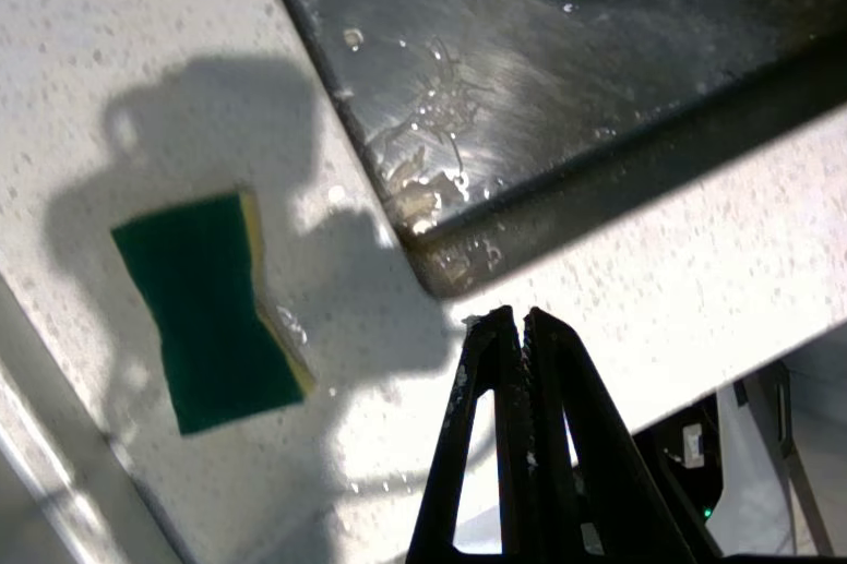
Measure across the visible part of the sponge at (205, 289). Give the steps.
Actual size ≈ 9.1 cm
Edge pixels: (179, 206), (247, 416)
Apparent size = √((247 − 179)² + (416 − 206)²) = 221 px
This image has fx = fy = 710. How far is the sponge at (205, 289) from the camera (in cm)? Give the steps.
Distance from the camera = focal length × actual size / apparent size = 710 × 9.1 / 221 = 29.2 cm
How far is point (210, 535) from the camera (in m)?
0.33
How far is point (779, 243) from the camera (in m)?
0.35
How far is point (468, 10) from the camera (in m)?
0.32
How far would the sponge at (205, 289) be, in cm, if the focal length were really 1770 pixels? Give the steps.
Distance from the camera = focal length × actual size / apparent size = 1770 × 9.1 / 221 = 72.9 cm
